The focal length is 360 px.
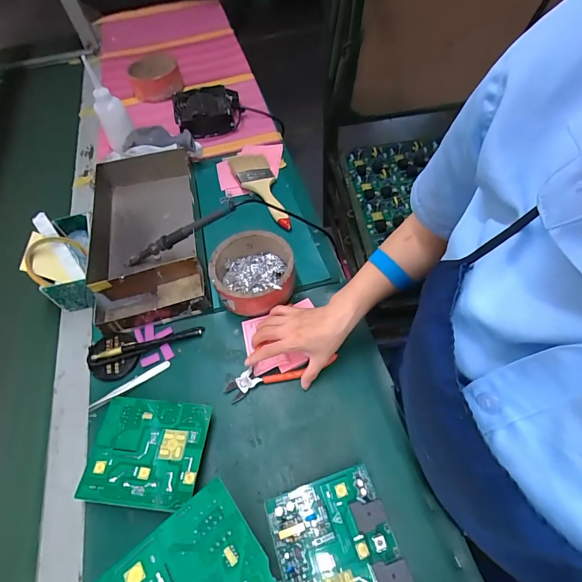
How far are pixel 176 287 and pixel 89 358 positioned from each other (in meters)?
0.149

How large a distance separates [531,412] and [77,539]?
0.470 m

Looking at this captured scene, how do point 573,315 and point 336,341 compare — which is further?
point 336,341

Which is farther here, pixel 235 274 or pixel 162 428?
pixel 235 274

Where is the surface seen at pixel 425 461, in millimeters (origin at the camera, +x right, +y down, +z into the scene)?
(109, 138, 291)

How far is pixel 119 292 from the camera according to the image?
0.522 m

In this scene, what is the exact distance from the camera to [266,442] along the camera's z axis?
43.9cm

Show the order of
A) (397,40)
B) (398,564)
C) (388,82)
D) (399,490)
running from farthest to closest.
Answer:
(388,82), (397,40), (399,490), (398,564)

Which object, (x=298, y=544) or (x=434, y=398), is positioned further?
(x=298, y=544)

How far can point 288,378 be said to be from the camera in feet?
1.562

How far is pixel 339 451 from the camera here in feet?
1.417

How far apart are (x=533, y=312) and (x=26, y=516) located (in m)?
0.637

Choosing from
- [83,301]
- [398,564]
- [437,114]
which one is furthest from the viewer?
[437,114]

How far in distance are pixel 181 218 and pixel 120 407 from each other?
13.65 inches

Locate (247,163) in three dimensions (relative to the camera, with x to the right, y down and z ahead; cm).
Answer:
(-8.3, -24.5, 69.1)

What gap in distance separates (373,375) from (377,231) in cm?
60.1

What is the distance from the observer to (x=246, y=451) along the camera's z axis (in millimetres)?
437

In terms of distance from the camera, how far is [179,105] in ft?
2.486

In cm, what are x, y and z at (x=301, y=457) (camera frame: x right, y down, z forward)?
(1.2, 19.9, 43.0)

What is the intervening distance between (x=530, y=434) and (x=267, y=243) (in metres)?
0.429

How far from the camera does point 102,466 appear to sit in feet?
1.353

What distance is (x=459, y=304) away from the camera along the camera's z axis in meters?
0.226

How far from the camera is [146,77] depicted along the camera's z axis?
2.776ft
